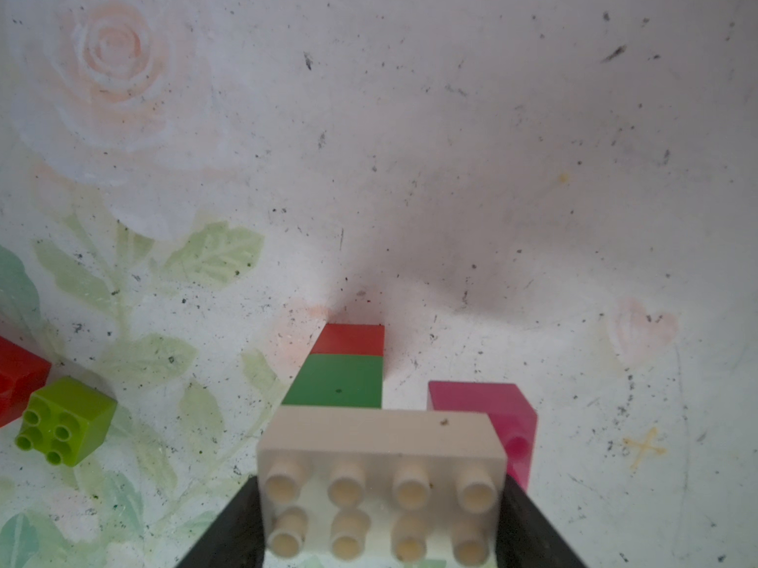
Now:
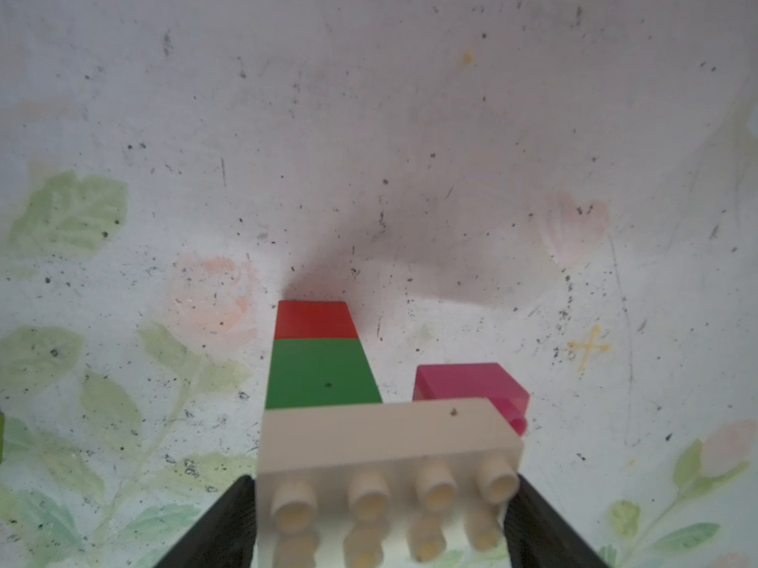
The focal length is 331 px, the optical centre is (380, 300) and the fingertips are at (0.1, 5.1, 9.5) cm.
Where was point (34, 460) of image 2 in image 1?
[128, 446]
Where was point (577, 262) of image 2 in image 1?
[641, 364]
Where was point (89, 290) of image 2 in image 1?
[212, 314]
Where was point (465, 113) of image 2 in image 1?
[553, 221]
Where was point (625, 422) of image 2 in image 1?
[674, 531]
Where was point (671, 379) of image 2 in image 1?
[729, 496]
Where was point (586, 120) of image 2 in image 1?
[666, 238]
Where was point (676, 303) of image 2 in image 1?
[740, 422]
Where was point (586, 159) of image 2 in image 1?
[660, 275]
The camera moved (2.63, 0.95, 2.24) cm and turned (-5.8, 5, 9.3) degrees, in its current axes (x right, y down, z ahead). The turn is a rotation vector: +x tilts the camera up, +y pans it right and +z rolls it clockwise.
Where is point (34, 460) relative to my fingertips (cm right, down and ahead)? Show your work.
In image 1: (128, 446)
Lens distortion: small
Without the rotation = (128, 446) rotated by (5.8, -5, -9.3) degrees = (118, 457)
Disparity in x = 118 − 34 = 84 px
Pixels from centre = 118 − 380 = -262 px
Depth = (focal length × move right − pixels from centre × move ahead) ÷ disparity = (331 × 2.63 − (-262) × 2.24) ÷ 84 = (870.53 − (-586.88)) ÷ 84 = 1457.41 ÷ 84 = 17.4 cm
Right of the camera ≈ -18.3 cm
Down from the camera ≈ 7.8 cm
From the fingertips = (right, down, depth) − fingertips = (-18.3, 7.8, 17.4) − (0.1, 5.1, 9.5) = (-18.4, 2.7, 7.9) cm
Between the fingers? no
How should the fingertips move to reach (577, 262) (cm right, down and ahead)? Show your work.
In image 1: (641, 364)
Lens distortion: small, but non-square pixels can throw off triangulation
Depth by eye ≈ 16.9 cm
Right of the camera = (x − centre x) × depth ÷ focal length = (577 − 380) × 16.9 ÷ 331 = 10.1 cm
Down from the camera = (y − centre y) × depth ÷ focal length = (262 − 300) × 16.9 ÷ 331 = -1.9 cm
From the fingertips = (right, down, depth) − fingertips = (10.1, -1.9, 16.9) − (0.1, 5.1, 9.5) = (10.0, -7.0, 7.4) cm
Between the fingers? no
